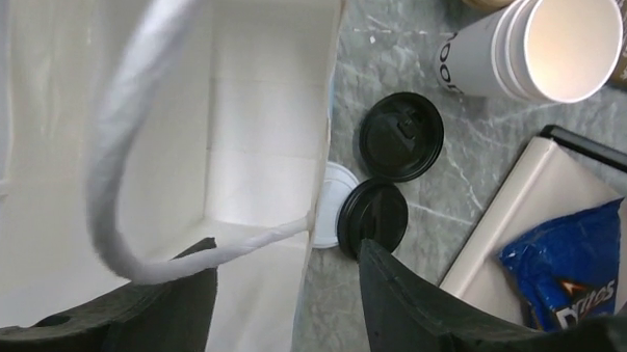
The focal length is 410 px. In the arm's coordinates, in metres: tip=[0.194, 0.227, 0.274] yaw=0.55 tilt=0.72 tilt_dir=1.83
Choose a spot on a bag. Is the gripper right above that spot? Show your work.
Bag: pixel (224, 162)
Going straight down, the gripper lands at: (234, 167)
Error right in the image ~ -0.010 m
Error up in the image ~ 0.005 m
Image right, in the arm's axes = (cos(yaw), sin(yaw)) = (cos(0.55), sin(0.55)) = (0.853, 0.523)
Image up, in the arm's axes = (-sin(yaw), cos(yaw)) = (-0.523, 0.853)
Move = error right * image right + error up * image up = -0.010 * (0.853, 0.523) + 0.005 * (-0.523, 0.853) = (-0.011, -0.001) m
Target = tip + move = (0.194, 0.227) + (-0.011, -0.001) = (0.183, 0.226) m
Length of the move = sqrt((-0.011)**2 + (-0.001)**2) = 0.011 m
Lined up (within 0.02 m)? 0.011 < 0.02, so yes
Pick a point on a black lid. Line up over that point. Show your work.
Black lid: pixel (401, 132)
Going straight down, the gripper lands at: (234, 167)
Error right in the image ~ 0.174 m
Error up in the image ~ 0.033 m
Image right, in the arm's axes = (cos(yaw), sin(yaw)) = (cos(0.55), sin(0.55)) = (0.853, 0.523)
Image up, in the arm's axes = (-sin(yaw), cos(yaw)) = (-0.523, 0.853)
Move = error right * image right + error up * image up = 0.174 * (0.853, 0.523) + 0.033 * (-0.523, 0.853) = (0.131, 0.119) m
Target = tip + move = (0.194, 0.227) + (0.131, 0.119) = (0.325, 0.346) m
Length of the move = sqrt(0.131**2 + 0.119**2) = 0.177 m
Already lined up (within 0.02 m)? 0.177 >= 0.02, so no
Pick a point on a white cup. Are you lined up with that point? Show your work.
White cup: pixel (566, 32)
Going straight down, the gripper lands at: (234, 167)
Error right in the image ~ 0.239 m
Error up in the image ~ 0.110 m
Image right, in the arm's axes = (cos(yaw), sin(yaw)) = (cos(0.55), sin(0.55)) = (0.853, 0.523)
Image up, in the arm's axes = (-sin(yaw), cos(yaw)) = (-0.523, 0.853)
Move = error right * image right + error up * image up = 0.239 * (0.853, 0.523) + 0.110 * (-0.523, 0.853) = (0.146, 0.219) m
Target = tip + move = (0.194, 0.227) + (0.146, 0.219) = (0.340, 0.446) m
Length of the move = sqrt(0.146**2 + 0.219**2) = 0.263 m
Lined up (within 0.02 m)? 0.263 >= 0.02, so no
